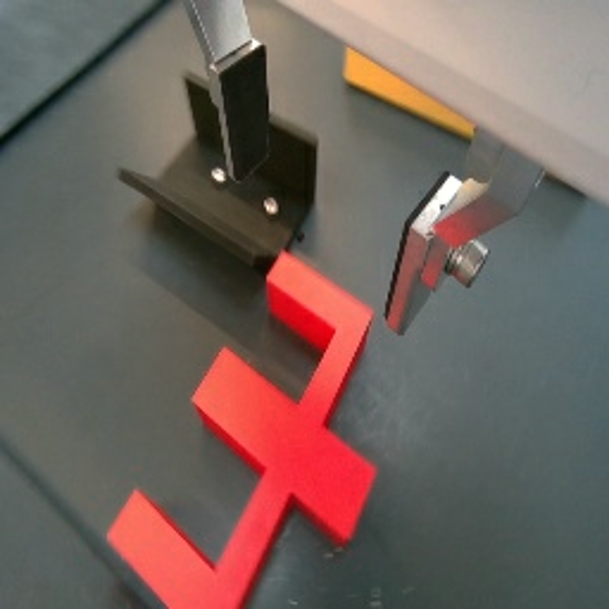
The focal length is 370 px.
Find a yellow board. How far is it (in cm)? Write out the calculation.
Location: (360, 72)
Endpoints: (346, 63), (466, 136)
Span in the image = sqrt((466 - 346)^2 + (136 - 63)^2) = 140 px
Physical span: about 12.2 cm
Depth = focal length * physical span / span in the image = 370 * 12.2 / 140 = 32.2 cm
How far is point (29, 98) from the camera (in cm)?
33.8
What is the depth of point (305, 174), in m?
0.285
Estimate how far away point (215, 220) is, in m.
0.275
